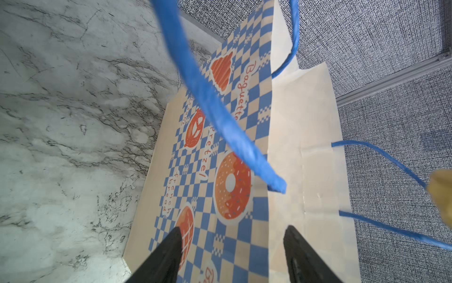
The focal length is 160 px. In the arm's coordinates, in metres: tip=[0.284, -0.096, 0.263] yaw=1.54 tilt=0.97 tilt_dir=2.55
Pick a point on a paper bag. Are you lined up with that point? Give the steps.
Paper bag: at (203, 193)
Going straight down, the gripper lands at: (197, 222)
Gap right in the picture ≈ 0.006 m
Gap up in the picture ≈ 0.020 m
Picture right, in the arm's axes = (cos(yaw), sin(yaw)) = (cos(1.54), sin(1.54)) = (0.031, 1.000)
Picture up, in the arm's axes = (-sin(yaw), cos(yaw)) = (-1.000, 0.031)
Move = gap right * picture right + gap up * picture up = 0.006 * (0.031, 1.000) + 0.020 * (-1.000, 0.031) = (-0.020, 0.007) m
Target = tip + move = (0.284, -0.096) + (-0.020, 0.007) = (0.264, -0.089) m
Length of the move = sqrt((-0.020)^2 + 0.007^2) = 0.021 m
Lined up (within 0.02 m)? 0.021 >= 0.02, so no
